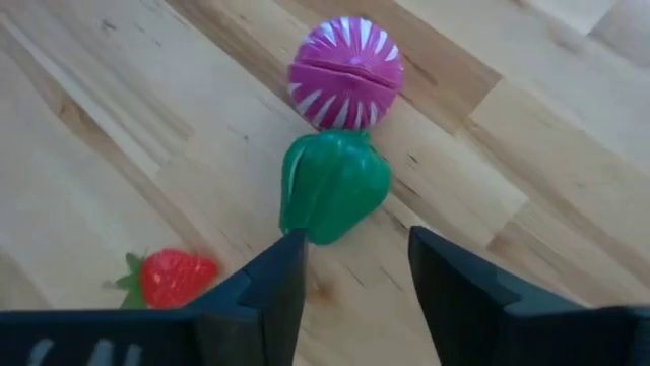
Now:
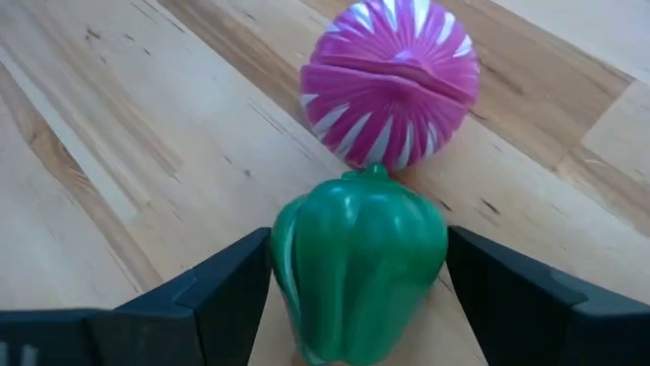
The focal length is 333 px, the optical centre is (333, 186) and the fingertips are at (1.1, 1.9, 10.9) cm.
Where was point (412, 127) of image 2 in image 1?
[361, 105]
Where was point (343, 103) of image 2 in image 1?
[317, 89]
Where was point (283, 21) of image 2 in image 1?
[268, 23]
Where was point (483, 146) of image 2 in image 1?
[409, 117]
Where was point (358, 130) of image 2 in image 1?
[327, 107]
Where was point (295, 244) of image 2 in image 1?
[297, 169]
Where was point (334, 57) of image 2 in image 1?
[310, 60]
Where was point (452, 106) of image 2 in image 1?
[386, 91]
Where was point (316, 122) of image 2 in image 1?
[299, 102]
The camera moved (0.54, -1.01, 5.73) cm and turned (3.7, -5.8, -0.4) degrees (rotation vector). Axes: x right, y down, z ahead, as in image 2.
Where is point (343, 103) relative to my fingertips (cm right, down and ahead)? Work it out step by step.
Same point in image 1: (317, 89)
Lens distortion: small
Corrected for the turn = (317, 89) rotated by (-3.7, 5.8, 0.4) degrees = (351, 112)
Parallax in y = 112 - 103 = 9 px, too small to triangulate
Estimated depth ≈ 9.2 cm
Right of the camera = (x - centre x) · depth / focal length = (343 - 333) · 9.2 / 333 = 0.3 cm
Down from the camera = (y - centre y) · depth / focal length = (103 - 186) · 9.2 / 333 = -2.3 cm
Offset = (right, down, depth) - fingertips = (0.3, -2.3, 9.2) - (1.1, 1.9, 10.9) = (-0.8, -4.2, -1.7) cm
If I closed now, would that point be between the fingertips? no
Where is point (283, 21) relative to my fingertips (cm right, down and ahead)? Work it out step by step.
Same point in image 1: (268, 23)
Lens distortion: small
Corrected for the turn = (268, 23) rotated by (-3.7, 5.8, 0.4) degrees = (305, 51)
Parallax in y = 51 - 21 = 30 px
Pixels from centre = 51 - 186 = -135 px
Depth = (focal length · move down - pixels from centre · move ahead) / parallax = (333 · (-1.01) - (-135) · 5.73) / 30 = (-336.33 - (-773.55)) / 30 = 437.22 / 30 = 14.6 cm
Right of the camera = (x - centre x) · depth / focal length = (283 - 333) · 14.6 / 333 = -2.2 cm
Down from the camera = (y - centre y) · depth / focal length = (21 - 186) · 14.6 / 333 = -7.2 cm
Offset = (right, down, depth) - fingertips = (-2.2, -7.2, 14.6) - (1.1, 1.9, 10.9) = (-3.3, -9.1, 3.7) cm
If I closed now, would that point be between the fingertips? no
